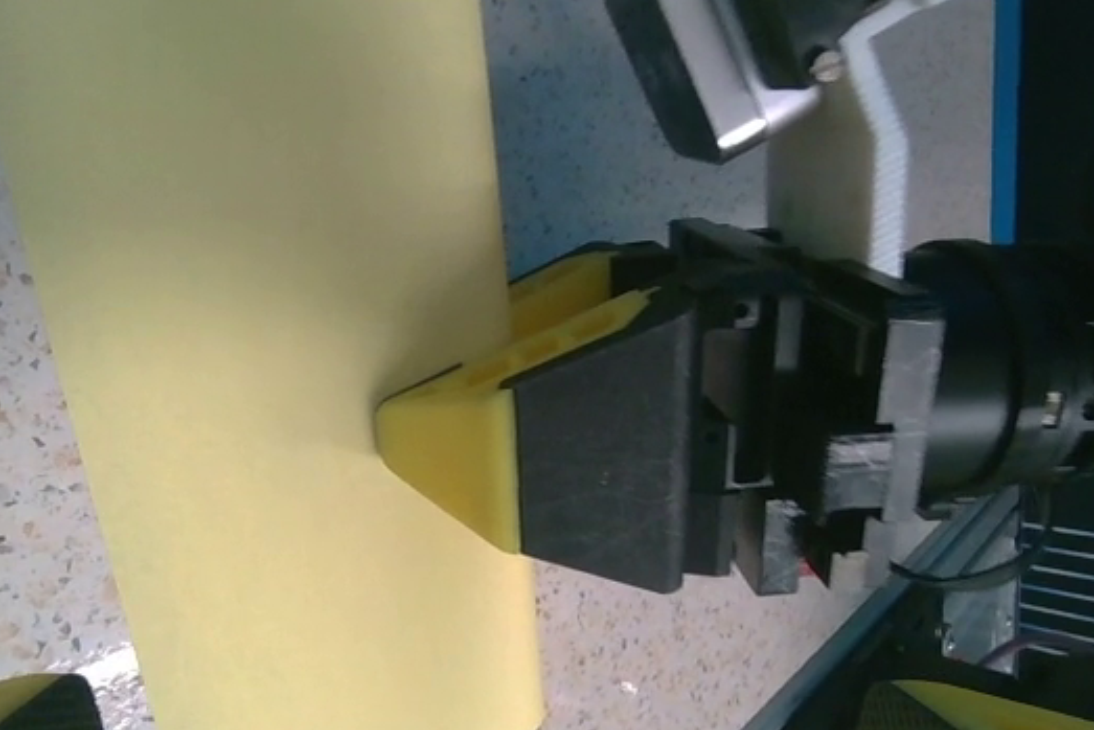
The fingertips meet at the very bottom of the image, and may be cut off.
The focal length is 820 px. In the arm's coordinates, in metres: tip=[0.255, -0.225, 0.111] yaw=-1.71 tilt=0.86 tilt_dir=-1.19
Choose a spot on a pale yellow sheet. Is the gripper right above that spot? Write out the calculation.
Pale yellow sheet: at (239, 105)
Spot straight below the gripper: (137, 562)
Error right in the image ≈ 0.024 m
Error up in the image ≈ 0.092 m
Image right, in the arm's axes = (cos(yaw), sin(yaw)) = (cos(-1.71), sin(-1.71)) = (-0.139, -0.990)
Image up, in the arm's axes = (-sin(yaw), cos(yaw)) = (0.990, -0.139)
Move = error right · image right + error up · image up = 0.024 · (-0.139, -0.990) + 0.092 · (0.990, -0.139) = (0.088, -0.037) m
Goal = tip + move = (0.255, -0.225) + (0.088, -0.037) = (0.343, -0.262) m
Length of the move = √(0.088² + (-0.037)²) = 0.095 m
Lined up (within 0.02 m)? 0.095 ≥ 0.02, so no
